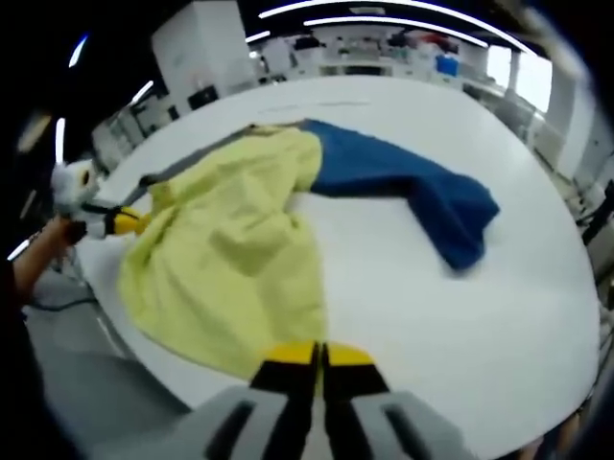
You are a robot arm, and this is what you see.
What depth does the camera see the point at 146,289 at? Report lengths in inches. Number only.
6.6

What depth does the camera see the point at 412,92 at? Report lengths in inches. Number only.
17.6

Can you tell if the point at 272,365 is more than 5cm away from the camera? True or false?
true

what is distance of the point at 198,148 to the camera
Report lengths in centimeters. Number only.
38.3

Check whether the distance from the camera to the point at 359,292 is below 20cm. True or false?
true

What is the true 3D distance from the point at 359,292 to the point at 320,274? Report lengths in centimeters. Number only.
3.1

